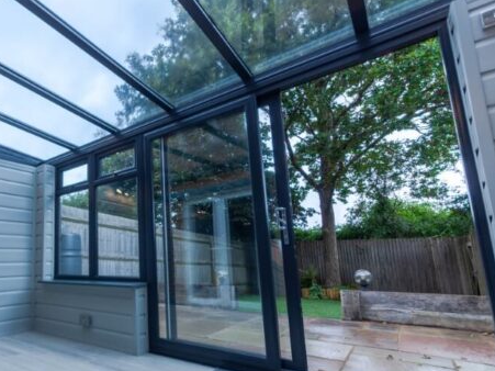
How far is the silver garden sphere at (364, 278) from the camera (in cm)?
440.2
